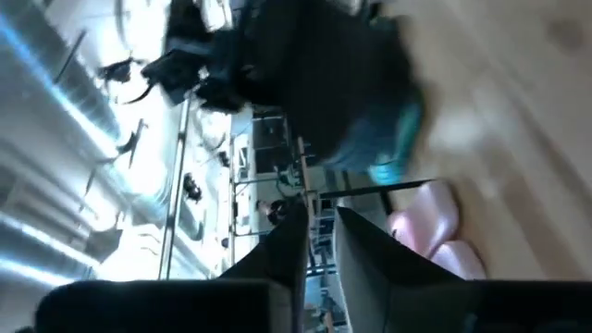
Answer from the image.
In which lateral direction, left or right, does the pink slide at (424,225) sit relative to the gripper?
right
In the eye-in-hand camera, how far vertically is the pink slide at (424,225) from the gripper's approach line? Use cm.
down 18.0 centimeters
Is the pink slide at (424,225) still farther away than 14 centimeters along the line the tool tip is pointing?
yes
